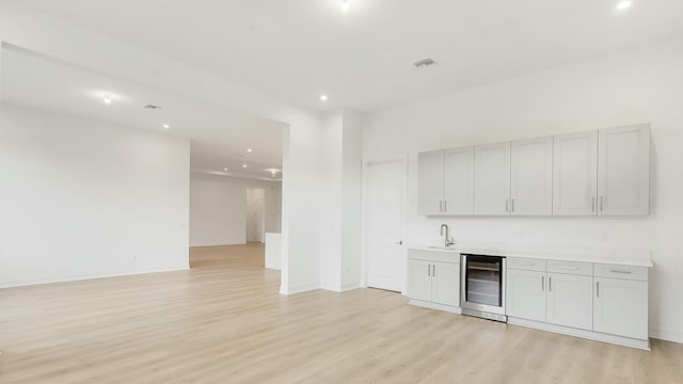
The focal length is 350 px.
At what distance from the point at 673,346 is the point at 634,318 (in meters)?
0.55

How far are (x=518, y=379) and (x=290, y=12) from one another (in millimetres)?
3805

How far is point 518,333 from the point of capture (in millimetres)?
4012

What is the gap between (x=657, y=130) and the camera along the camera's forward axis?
3.94 meters

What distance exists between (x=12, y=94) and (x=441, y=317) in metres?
7.38

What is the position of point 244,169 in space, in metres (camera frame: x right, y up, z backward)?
(-3.83, 0.91, -13.95)

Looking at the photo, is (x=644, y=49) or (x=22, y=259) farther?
(x=22, y=259)

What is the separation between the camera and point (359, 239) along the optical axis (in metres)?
6.49

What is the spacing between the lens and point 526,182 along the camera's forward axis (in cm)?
454

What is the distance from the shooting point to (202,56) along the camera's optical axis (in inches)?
170

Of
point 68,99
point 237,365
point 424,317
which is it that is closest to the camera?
point 237,365

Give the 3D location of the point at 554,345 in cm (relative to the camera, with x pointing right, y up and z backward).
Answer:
(221, -159, -365)

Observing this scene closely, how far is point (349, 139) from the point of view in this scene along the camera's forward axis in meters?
6.39

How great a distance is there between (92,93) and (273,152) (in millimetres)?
5175

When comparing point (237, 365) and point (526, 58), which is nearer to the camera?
point (237, 365)

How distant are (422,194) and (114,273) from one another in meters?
6.45

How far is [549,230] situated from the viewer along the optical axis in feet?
14.9

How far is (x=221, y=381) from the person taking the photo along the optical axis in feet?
9.12

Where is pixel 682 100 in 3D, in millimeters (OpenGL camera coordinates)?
(3709, 993, -3828)

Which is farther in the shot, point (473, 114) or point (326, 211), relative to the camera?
point (326, 211)

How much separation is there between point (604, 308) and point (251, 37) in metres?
4.77

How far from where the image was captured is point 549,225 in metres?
4.54

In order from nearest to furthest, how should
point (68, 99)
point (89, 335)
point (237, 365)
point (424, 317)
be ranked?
1. point (237, 365)
2. point (89, 335)
3. point (424, 317)
4. point (68, 99)
